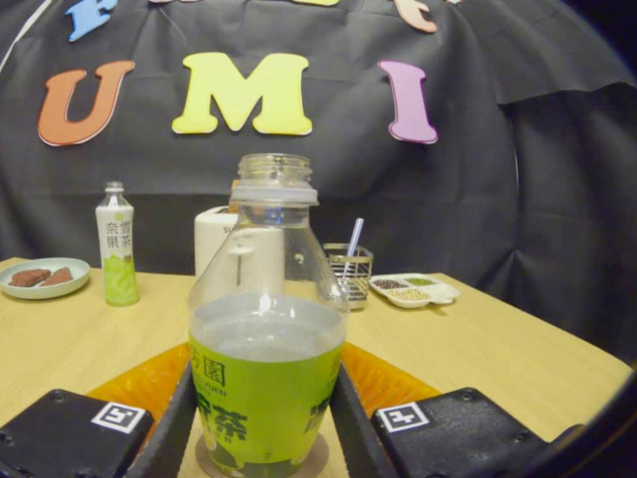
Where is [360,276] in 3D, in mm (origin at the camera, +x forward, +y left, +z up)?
(434, -67, -67)

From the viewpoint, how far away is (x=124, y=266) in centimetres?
35.2

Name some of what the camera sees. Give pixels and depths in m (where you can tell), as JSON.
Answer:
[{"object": "white cup", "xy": [212, 239], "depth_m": 0.323}, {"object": "clear bottle", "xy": [265, 366]}, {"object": "orange mat", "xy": [147, 383], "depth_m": 0.082}, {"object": "white divided dish", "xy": [414, 290], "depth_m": 0.491}, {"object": "small glass", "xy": [351, 269]}, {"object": "round coaster", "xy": [312, 462]}]

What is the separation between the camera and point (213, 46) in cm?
54.1

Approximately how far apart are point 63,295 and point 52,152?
472 millimetres

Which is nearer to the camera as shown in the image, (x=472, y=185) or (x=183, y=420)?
(x=183, y=420)

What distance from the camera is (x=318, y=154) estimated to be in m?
0.639

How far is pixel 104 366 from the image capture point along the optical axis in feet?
0.669

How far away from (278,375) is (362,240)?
0.632 m

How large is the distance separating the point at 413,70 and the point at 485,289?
81.3 centimetres

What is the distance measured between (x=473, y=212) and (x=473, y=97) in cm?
44.1

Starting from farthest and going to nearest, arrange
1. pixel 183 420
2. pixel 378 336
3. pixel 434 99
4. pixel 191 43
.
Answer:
pixel 434 99 > pixel 191 43 > pixel 378 336 > pixel 183 420

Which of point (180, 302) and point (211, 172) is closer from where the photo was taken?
point (180, 302)

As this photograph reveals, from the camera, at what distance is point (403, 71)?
65.6cm

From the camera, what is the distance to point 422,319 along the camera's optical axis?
406 mm

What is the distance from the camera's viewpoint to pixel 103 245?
0.331 metres

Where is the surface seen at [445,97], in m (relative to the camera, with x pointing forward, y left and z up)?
(0.693, -0.422, 0.487)

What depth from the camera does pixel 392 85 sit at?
25.75 inches
